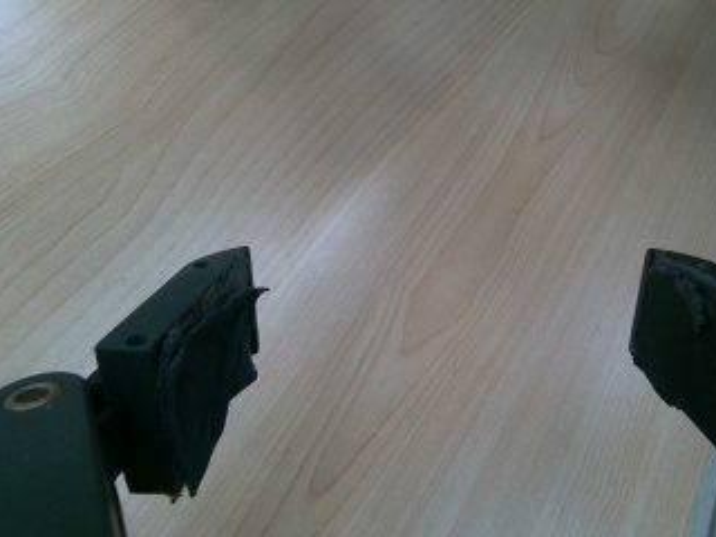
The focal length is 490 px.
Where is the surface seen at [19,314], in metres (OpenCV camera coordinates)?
(-0.115, 0.016, 0.173)

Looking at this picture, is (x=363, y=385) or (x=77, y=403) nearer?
(x=77, y=403)

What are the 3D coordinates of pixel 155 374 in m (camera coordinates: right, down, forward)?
(-0.027, 0.014, 0.067)

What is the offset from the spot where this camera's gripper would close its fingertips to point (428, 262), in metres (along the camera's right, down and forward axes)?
(0.011, -0.004, 0.089)

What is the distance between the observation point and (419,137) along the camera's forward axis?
0.724ft

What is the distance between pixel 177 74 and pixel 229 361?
0.563ft

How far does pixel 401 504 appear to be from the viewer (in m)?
0.17

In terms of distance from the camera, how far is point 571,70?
249 mm

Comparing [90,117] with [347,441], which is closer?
[347,441]

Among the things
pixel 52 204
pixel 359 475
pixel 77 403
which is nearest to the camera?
pixel 77 403

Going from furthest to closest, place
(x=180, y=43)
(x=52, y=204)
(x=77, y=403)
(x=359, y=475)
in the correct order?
1. (x=180, y=43)
2. (x=52, y=204)
3. (x=359, y=475)
4. (x=77, y=403)

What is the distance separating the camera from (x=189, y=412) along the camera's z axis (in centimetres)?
7.4

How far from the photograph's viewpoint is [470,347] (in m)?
0.19

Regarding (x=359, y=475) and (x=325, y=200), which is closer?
(x=359, y=475)

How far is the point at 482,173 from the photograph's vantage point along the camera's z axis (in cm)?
21.8

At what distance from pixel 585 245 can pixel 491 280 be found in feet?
0.17

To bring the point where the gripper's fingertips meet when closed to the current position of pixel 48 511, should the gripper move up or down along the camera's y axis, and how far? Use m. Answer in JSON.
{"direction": "down", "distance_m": 0.022}

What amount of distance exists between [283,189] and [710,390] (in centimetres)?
16.3

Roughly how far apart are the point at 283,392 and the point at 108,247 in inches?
3.30

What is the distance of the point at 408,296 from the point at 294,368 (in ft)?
0.17

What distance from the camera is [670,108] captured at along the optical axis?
0.25 m

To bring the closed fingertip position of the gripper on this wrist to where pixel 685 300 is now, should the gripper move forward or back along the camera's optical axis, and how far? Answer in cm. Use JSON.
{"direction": "back", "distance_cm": 3.0}

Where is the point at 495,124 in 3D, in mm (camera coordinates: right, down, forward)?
(67, -70, 229)

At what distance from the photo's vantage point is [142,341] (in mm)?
69

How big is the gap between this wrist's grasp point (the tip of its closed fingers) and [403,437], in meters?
0.09

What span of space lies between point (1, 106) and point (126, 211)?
0.07m

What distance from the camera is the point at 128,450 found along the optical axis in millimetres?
72
